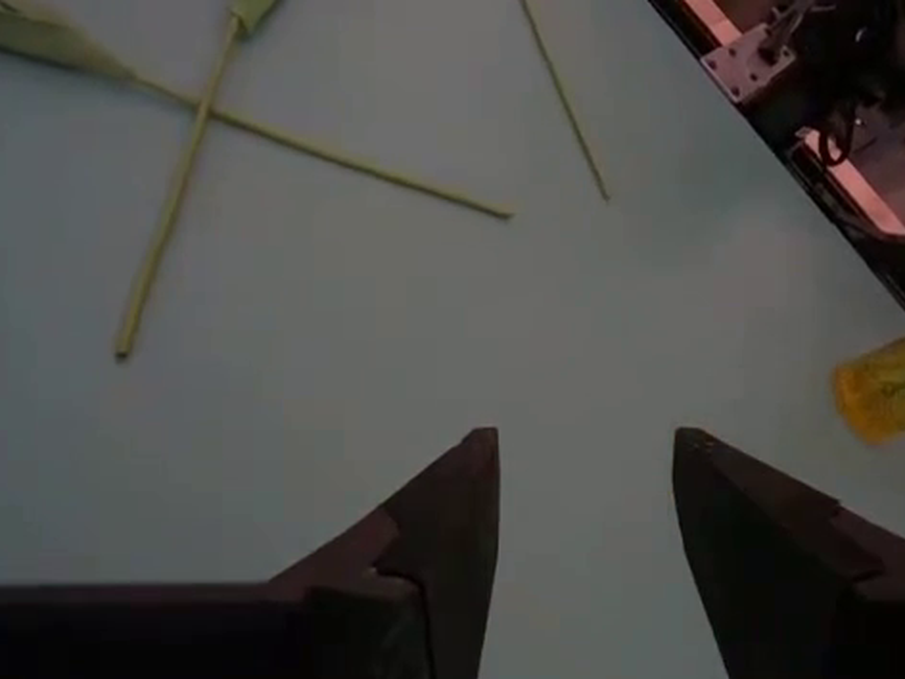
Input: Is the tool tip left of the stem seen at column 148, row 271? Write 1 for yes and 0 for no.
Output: 0
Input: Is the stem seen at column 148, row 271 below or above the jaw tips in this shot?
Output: The stem seen at column 148, row 271 appears above the jaw tips in the shot.
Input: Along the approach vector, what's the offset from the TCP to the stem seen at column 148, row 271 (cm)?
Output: 14.4 centimetres along the approach axis.
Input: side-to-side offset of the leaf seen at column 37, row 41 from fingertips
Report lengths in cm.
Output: Looks like 21.6 centimetres to the left.
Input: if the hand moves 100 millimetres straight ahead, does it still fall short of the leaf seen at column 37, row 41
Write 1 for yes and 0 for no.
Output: 1
